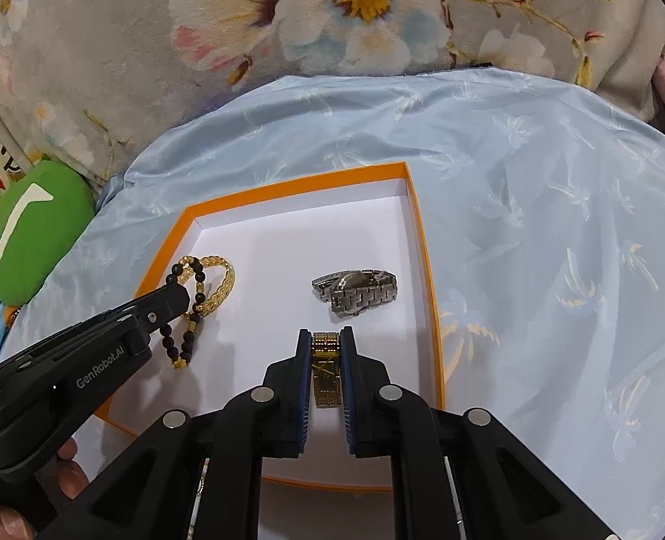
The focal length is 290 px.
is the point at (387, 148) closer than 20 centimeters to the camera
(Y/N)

N

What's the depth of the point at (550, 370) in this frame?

About 10.8 centimeters

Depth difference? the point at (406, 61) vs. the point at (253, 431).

About 24.1 centimeters

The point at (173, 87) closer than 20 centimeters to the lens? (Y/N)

N

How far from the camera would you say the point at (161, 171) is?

About 36.3 centimeters

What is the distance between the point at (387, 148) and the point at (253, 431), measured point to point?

About 25.6 centimeters

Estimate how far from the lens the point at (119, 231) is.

About 33.4 centimeters

